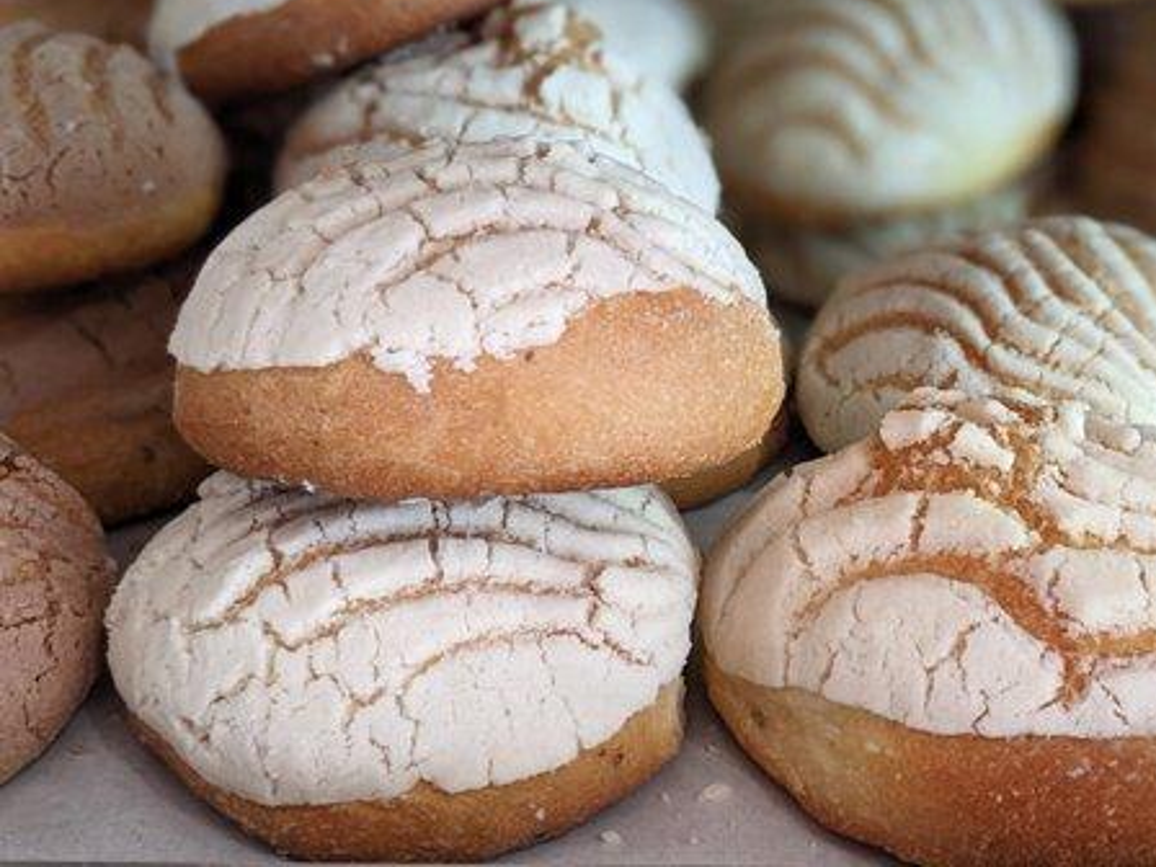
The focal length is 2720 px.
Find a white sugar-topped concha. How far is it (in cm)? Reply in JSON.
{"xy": [1041, 584], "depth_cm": 48.6}
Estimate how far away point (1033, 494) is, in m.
0.499
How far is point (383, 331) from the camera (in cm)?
48.0
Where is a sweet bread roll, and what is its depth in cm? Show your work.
Position in the image: (476, 328)
Opposite edges: (171, 344), (770, 323)
Size in the image = sqrt((770 - 171)**2 + (344 - 323)**2) = 599 px
Real size ~ 10.8 cm
Distance from the camera = focal length * real size / size in the image = 2720 * 10.8 / 599 = 49.0 cm
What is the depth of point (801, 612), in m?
0.504
